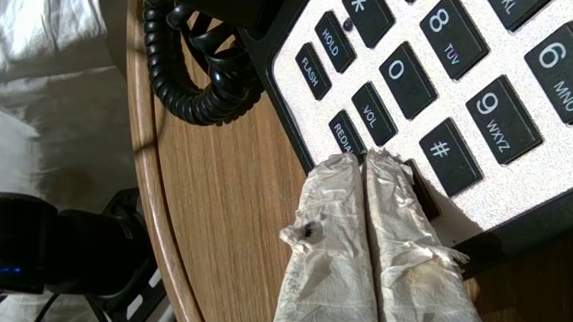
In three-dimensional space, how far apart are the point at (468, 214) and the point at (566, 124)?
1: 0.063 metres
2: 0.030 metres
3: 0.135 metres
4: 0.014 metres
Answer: 2
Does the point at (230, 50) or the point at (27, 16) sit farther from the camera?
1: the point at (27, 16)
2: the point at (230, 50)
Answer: 1
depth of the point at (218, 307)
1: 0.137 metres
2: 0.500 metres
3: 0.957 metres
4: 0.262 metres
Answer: 4
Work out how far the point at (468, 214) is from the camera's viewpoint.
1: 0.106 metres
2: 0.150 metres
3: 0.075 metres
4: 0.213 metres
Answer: 1
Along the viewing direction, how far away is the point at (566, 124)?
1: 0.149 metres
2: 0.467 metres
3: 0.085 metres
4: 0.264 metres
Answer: 3
